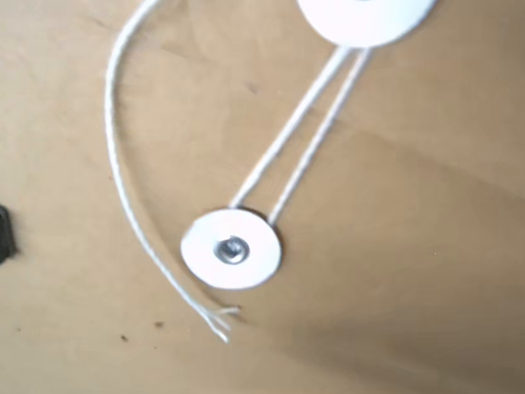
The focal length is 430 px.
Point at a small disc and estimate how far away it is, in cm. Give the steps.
Location: (231, 244)
Edge pixels: (180, 249), (280, 249)
Apparent size = 280 − 180 = 100 px
True size ≈ 2.3 cm
Depth = focal length × true size / apparent size = 430 × 2.3 / 100 = 9.9 cm
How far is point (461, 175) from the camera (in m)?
0.08
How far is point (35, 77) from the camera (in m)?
0.08
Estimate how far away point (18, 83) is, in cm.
8.1
